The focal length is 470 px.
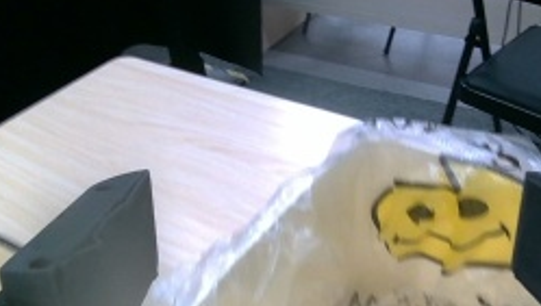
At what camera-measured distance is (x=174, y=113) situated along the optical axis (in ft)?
1.875

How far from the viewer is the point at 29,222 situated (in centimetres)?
44.9

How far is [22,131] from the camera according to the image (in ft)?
1.865

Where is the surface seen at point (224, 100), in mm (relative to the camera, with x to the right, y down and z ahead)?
(-55, -64, 585)

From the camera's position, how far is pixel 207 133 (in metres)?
0.537

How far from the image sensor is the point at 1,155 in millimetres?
533

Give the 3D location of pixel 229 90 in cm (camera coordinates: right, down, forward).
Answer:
(-5.1, -8.0, 60.6)

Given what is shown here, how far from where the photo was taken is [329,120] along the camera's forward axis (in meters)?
0.536

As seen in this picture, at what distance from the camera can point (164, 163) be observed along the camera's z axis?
0.500m

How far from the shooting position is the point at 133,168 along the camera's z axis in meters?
0.500

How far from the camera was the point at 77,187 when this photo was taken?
48.2cm

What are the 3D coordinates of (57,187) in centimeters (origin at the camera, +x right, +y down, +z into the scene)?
(-21.4, 3.5, 48.5)
